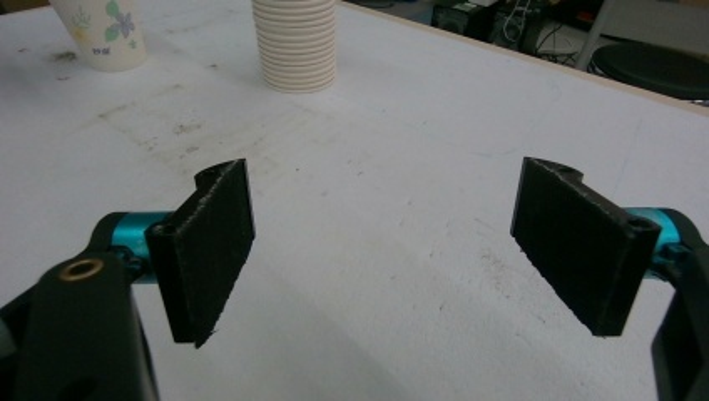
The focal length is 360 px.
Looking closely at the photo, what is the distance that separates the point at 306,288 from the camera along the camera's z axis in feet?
0.608

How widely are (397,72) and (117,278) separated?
34.6cm

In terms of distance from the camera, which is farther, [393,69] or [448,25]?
[448,25]

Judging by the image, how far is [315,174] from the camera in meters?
0.249

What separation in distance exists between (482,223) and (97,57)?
37.5 centimetres

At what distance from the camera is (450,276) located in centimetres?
19.2

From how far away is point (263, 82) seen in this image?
0.344 m

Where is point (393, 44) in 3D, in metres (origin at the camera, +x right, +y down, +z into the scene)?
(0.047, -0.182, 0.420)

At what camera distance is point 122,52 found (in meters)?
0.345

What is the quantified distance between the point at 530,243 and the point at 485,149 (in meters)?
0.182

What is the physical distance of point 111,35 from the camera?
0.331 metres

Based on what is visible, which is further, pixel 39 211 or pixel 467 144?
pixel 467 144

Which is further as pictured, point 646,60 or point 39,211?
point 646,60

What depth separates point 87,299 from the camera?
6.0 cm

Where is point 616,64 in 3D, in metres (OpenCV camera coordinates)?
(0.651, -0.339, 0.890)

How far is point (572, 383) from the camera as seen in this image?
0.511ft

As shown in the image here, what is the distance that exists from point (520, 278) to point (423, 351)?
0.229 feet

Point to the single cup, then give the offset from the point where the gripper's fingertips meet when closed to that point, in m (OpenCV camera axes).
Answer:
(102, 30), offset (-0.236, -0.163, 0.214)
